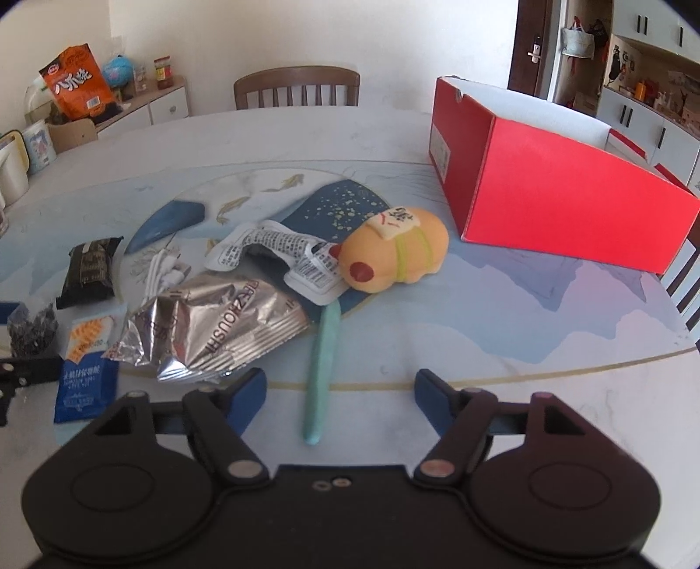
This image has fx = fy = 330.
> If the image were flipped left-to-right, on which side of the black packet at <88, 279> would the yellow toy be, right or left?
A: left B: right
A
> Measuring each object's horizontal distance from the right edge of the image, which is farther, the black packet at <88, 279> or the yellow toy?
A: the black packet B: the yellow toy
A
